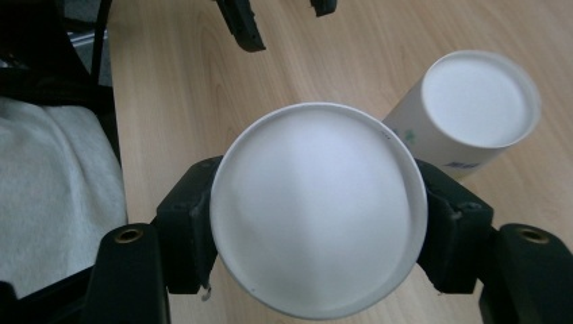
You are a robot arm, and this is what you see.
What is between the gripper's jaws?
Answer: A white, round cup
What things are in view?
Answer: Two white cups, a wooden-looking table, black gripper parts and some light grey fabric are in view.
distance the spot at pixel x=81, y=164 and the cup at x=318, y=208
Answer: 13.0 inches
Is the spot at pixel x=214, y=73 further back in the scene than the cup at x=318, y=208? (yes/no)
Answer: yes
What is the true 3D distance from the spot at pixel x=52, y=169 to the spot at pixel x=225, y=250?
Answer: 12.2 inches
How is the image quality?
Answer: Slightly soft and grainy
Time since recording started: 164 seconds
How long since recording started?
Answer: 164 seconds
